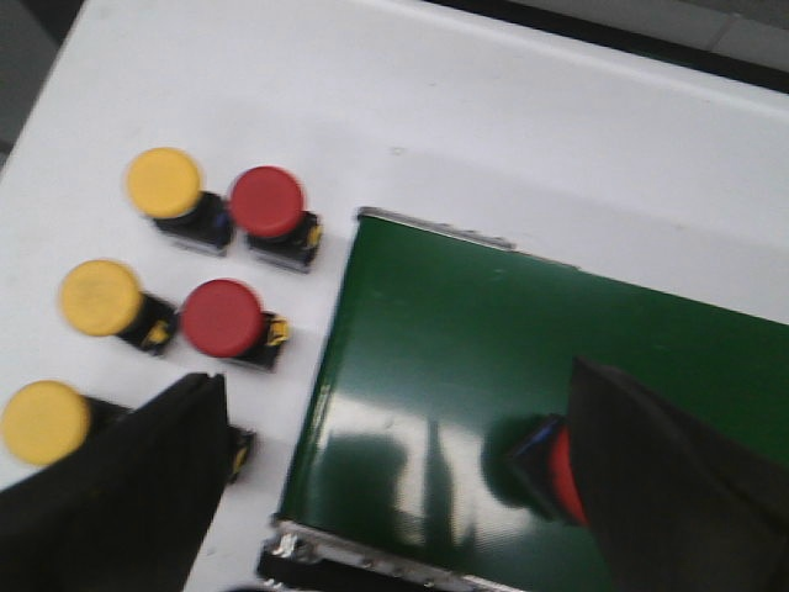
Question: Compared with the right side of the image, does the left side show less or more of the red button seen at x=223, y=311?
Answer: more

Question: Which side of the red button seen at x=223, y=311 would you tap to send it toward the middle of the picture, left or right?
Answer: left

